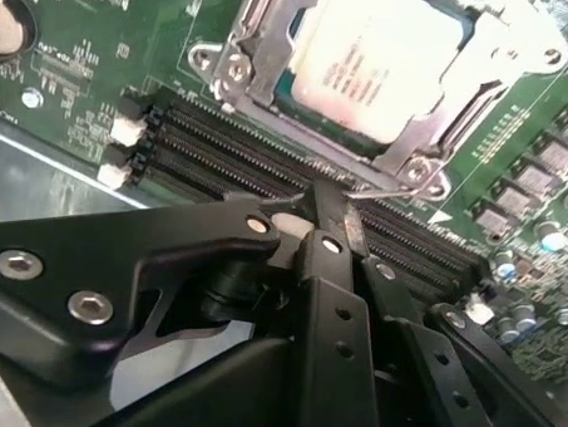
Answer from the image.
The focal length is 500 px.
**Question:** What margin of depth does the green motherboard at (x=83, y=78) have over the cpu at (x=376, y=44) in mm? Just the number.
**Answer:** 33

**Question:** How far away from the viewer does point (x=523, y=382) sit in mm? Just the number.
**Answer:** 106

**Question:** Distance of the cpu at (x=376, y=44) relative to the green motherboard at (x=83, y=78) in mm? Just the number.
**Answer:** 106

**Question:** Determine whether point (x=45, y=145) or point (x=59, y=322) is closer to the camera.
**Answer:** point (x=59, y=322)

**Question:** How much distance separates the camera from point (x=188, y=286) in mm? Just the number.
**Answer:** 109

**Question:** Can you estimate how far point (x=537, y=299) is from point (x=59, y=322) in mm? Just the number.
**Answer:** 196

**Question:** What's the camera's distance to point (x=55, y=226) in mm? Just the number.
**Answer:** 84

